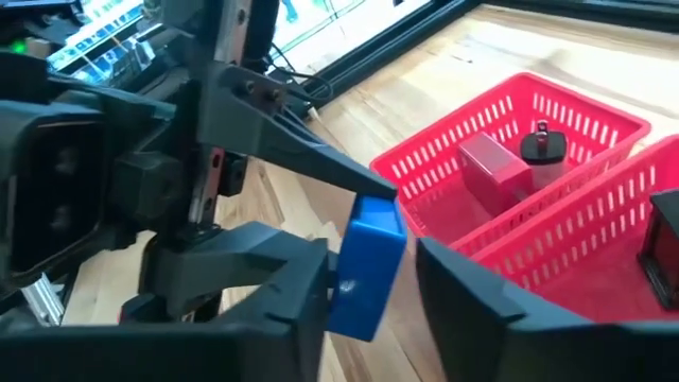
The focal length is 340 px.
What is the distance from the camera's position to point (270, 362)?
0.046 meters

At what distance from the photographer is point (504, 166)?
9.52 inches

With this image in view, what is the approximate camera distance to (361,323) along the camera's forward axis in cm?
10.2

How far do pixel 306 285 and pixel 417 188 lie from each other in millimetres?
249

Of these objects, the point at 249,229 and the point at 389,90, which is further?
the point at 389,90

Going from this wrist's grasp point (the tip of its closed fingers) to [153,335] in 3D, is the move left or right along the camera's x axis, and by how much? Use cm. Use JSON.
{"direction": "left", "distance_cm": 3.0}

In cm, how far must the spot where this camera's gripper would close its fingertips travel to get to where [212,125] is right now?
7.4

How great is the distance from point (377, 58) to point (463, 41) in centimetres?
12.5

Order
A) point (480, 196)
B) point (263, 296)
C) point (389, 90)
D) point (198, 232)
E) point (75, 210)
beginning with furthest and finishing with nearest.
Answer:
point (389, 90) → point (480, 196) → point (198, 232) → point (75, 210) → point (263, 296)

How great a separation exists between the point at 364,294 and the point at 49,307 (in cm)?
52.5

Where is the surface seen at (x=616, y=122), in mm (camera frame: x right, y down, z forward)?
(178, -44, 222)

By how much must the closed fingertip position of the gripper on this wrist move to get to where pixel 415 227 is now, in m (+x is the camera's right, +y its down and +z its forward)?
(0.036, 0.006, 0.118)

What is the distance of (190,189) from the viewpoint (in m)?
0.146

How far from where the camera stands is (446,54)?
47.3cm

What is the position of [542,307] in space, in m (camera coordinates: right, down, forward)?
(0.037, 0.022, 0.063)

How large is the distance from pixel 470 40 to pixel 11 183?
1.656ft

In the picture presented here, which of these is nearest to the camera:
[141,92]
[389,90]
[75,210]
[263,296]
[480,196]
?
[263,296]

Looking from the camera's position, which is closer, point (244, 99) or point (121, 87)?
point (244, 99)

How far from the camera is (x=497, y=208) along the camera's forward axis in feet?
0.840

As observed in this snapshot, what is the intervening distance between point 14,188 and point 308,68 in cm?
57.0

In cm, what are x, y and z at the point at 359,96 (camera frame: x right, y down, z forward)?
(2.0, -13.6, 49.5)

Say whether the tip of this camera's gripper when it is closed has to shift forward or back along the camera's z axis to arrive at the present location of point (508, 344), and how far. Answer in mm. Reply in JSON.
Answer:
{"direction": "back", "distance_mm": 51}

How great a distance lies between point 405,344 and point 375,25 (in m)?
0.551

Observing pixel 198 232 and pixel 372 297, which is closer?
pixel 372 297

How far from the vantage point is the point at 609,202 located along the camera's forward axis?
203 millimetres

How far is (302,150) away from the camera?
0.433ft

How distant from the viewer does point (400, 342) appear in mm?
240
